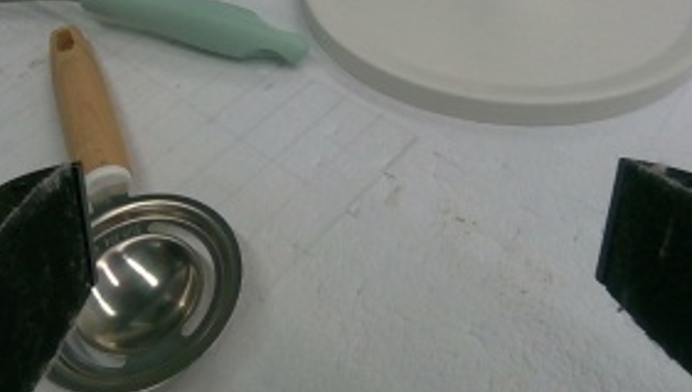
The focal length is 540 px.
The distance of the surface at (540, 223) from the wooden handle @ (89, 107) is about 18.3 centimetres.
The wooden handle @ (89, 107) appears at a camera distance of 21.3 centimetres.
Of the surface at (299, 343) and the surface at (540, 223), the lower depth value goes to the surface at (299, 343).
